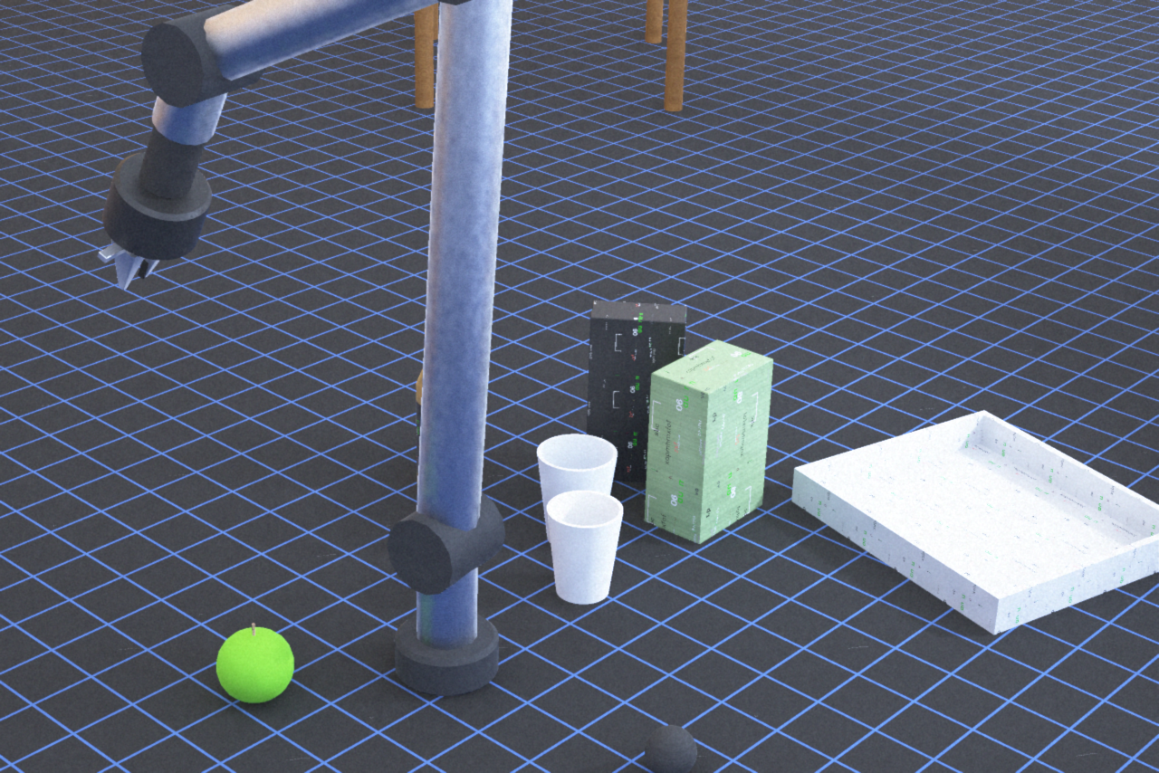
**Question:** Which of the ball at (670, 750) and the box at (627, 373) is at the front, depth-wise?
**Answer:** the ball

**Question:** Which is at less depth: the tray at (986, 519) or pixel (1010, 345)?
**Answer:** the tray at (986, 519)

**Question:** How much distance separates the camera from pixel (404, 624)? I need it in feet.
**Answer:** ~5.3ft

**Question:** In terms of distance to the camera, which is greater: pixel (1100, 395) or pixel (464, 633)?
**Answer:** pixel (1100, 395)

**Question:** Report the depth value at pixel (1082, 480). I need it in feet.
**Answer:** ~6.2ft

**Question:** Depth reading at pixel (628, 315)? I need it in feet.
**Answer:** ~6.1ft

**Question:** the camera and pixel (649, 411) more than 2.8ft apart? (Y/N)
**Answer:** Y

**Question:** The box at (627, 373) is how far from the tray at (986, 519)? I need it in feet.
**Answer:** ~1.2ft

